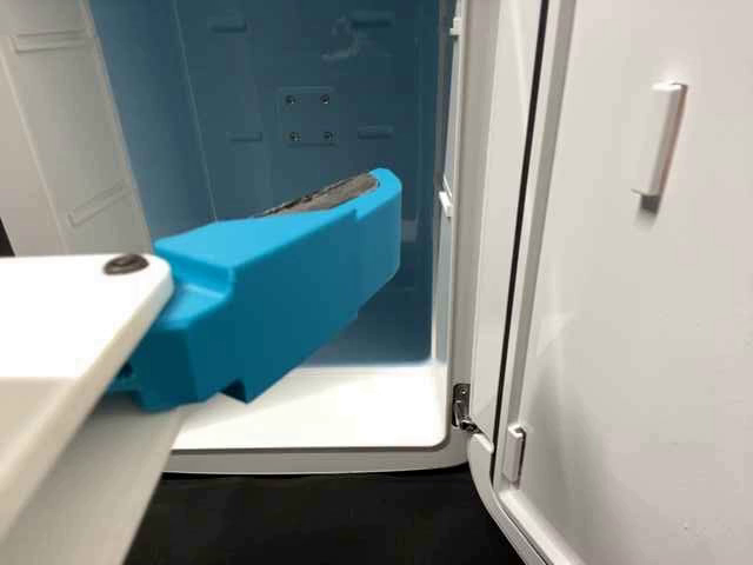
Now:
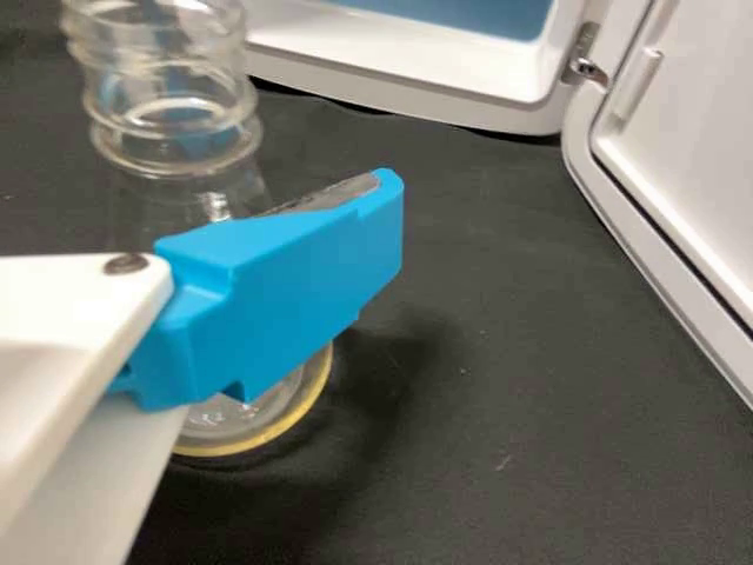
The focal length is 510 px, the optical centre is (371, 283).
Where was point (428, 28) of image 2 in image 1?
[330, 372]
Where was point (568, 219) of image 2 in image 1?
out of view
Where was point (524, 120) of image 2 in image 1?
[430, 459]
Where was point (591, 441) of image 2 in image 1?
out of view
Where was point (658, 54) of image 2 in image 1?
[521, 433]
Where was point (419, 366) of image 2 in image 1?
out of view
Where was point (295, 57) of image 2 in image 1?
[207, 450]
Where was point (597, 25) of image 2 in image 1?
[466, 384]
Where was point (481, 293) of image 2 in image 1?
out of view
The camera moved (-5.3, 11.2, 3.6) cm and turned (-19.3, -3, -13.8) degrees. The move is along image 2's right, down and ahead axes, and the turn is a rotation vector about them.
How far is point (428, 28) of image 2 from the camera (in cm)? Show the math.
In image 1: (330, 372)
Lens distortion: small
With the camera's turn undone = (330, 372) rotated by (19.3, 3, 13.8) degrees = (358, 191)
Parallax in y = 191 - 28 = 163 px
Pixels from centre = 191 - 283 = -92 px
Depth = (focal length * move down - pixels from centre * move ahead) / parallax = (510 * 11.2 - (-92) * 3.6) / 163 = (5712 - (-331.2)) / 163 = 6043.2 / 163 = 37.1 cm
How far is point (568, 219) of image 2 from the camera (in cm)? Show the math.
In image 1: out of view, so can't triangulate
Depth by eye: about 28.9 cm
